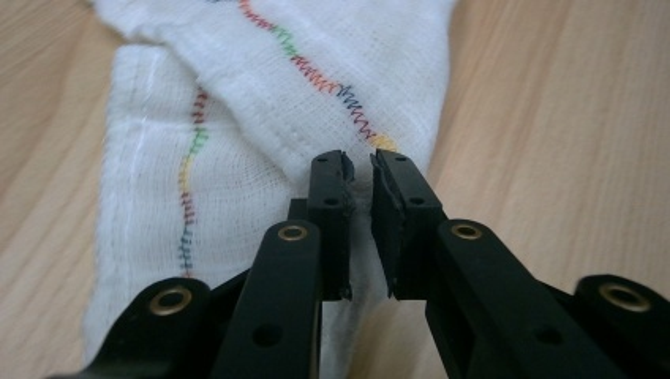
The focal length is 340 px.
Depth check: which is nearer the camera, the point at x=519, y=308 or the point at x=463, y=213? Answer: the point at x=519, y=308
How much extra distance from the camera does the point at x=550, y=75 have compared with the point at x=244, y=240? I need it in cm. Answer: roughly 4.1 cm
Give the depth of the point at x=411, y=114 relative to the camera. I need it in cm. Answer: roughly 11.1 cm
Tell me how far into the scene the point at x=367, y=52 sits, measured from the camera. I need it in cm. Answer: roughly 12.0 cm
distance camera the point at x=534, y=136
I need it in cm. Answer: roughly 12.9 cm
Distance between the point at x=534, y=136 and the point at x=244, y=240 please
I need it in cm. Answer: roughly 11.2 cm
